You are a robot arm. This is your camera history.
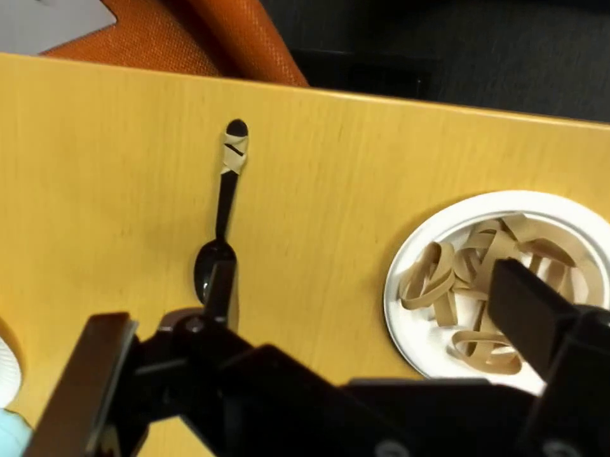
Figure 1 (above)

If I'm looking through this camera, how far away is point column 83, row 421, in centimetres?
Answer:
8.3
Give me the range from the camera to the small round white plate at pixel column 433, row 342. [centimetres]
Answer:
39.0
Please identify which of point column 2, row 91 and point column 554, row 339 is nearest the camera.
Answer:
point column 554, row 339
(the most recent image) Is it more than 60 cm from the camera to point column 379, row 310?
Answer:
Nope
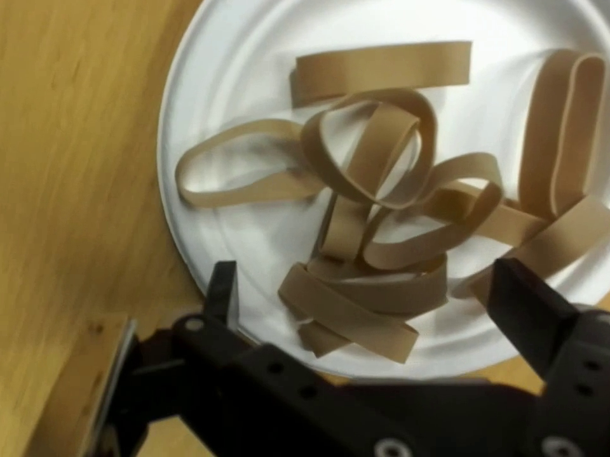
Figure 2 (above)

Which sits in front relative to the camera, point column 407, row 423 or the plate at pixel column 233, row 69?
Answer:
point column 407, row 423
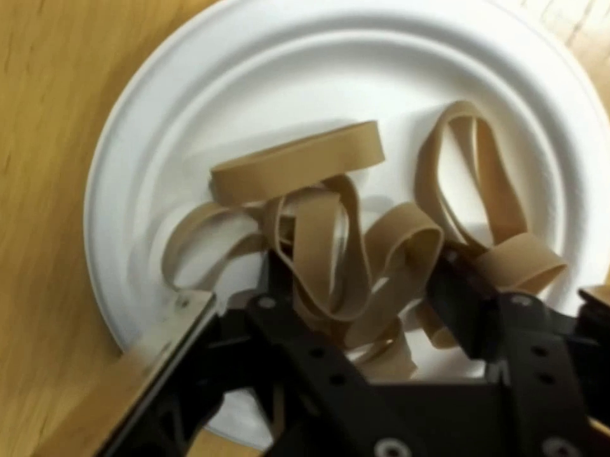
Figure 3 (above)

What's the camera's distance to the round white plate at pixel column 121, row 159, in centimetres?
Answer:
14.5
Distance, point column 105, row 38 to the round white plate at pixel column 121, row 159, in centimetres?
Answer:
3.8
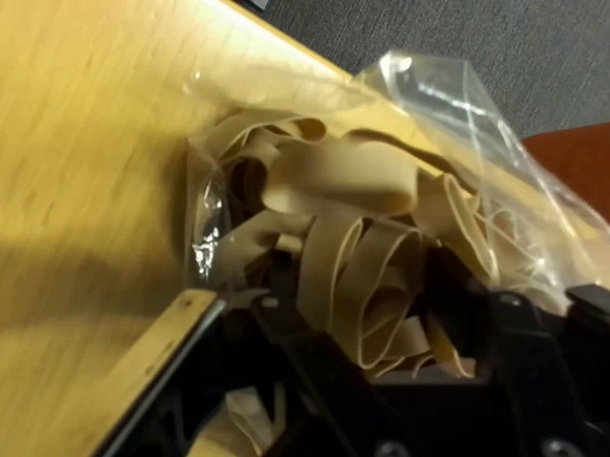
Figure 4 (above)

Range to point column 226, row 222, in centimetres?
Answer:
16.9
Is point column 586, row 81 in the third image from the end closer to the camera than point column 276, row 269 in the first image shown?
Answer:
Yep
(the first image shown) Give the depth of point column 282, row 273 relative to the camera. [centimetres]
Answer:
39.3
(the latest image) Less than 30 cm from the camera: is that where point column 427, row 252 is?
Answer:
Yep
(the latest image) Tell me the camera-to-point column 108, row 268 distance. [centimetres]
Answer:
17.8
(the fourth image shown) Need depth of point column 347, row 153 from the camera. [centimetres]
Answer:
15.2
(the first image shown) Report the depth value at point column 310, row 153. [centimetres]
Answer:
36.0
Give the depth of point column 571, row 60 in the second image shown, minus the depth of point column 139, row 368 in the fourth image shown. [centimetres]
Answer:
5.7
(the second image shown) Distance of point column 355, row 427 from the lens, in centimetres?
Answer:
7.6
